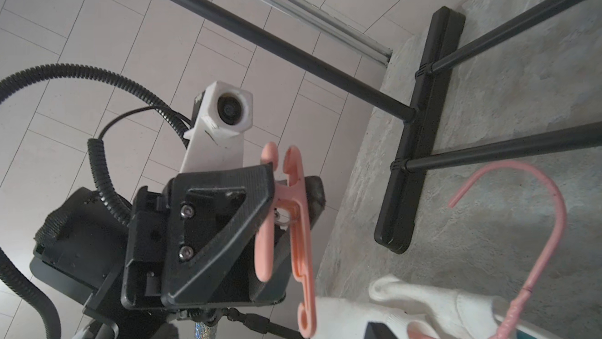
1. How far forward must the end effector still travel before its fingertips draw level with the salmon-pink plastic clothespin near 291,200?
roughly 0.060 m
